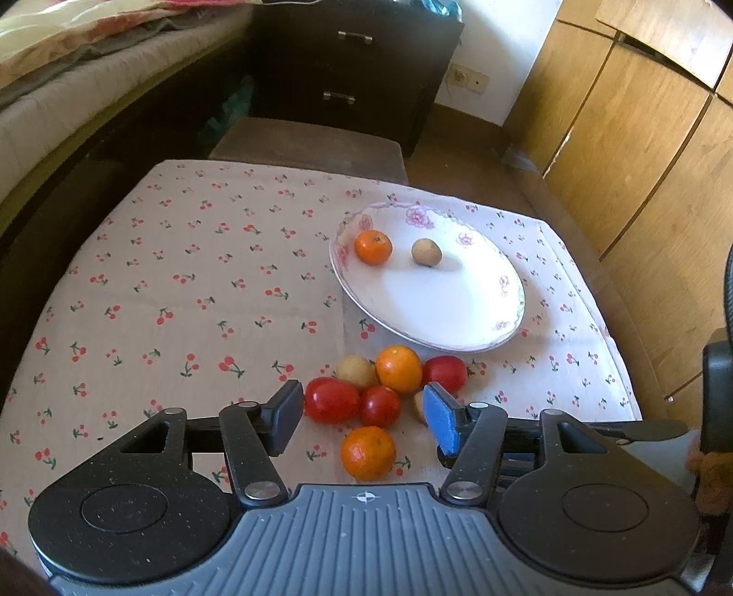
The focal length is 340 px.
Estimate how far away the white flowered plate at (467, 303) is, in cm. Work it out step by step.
Physical size ≈ 17.9 cm
Edges: (339, 225), (518, 328)
Apparent size = √((518 - 339)² + (328 - 225)²) = 207 px
Distance = focal length · physical size / apparent size = 340 · 17.9 / 207 = 29.4 cm
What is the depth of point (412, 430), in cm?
22.9
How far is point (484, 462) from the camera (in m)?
0.069
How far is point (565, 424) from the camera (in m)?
0.083
